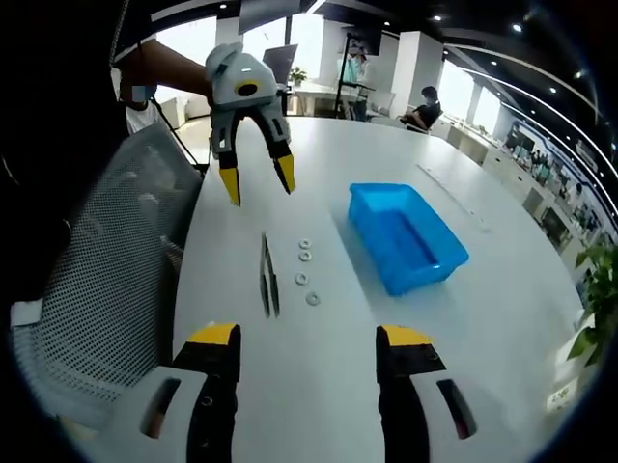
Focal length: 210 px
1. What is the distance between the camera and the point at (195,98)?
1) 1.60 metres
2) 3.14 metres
2) 3.14 metres
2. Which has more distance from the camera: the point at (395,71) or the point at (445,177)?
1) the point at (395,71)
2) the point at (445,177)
1) the point at (395,71)
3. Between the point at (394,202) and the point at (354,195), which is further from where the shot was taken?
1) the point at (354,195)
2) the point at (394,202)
2) the point at (394,202)
